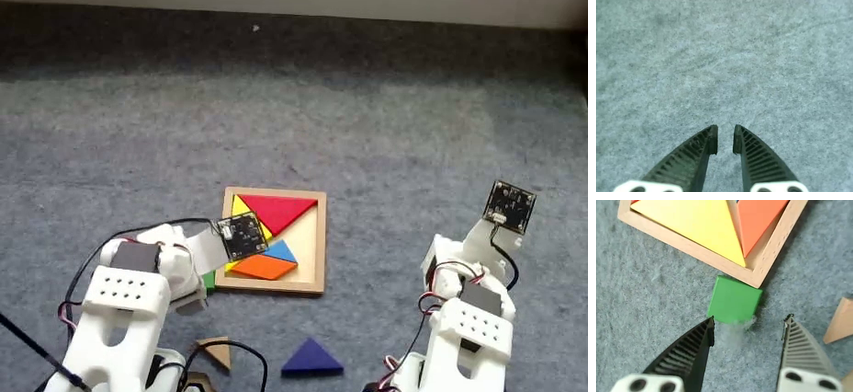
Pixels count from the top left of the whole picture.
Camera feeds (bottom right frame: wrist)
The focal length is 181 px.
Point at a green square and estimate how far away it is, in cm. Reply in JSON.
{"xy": [734, 300], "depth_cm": 13.3}
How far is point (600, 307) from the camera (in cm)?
18.0
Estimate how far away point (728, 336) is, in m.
0.15
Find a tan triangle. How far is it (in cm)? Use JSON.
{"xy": [841, 322], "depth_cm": 12.0}
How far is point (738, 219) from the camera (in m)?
0.12
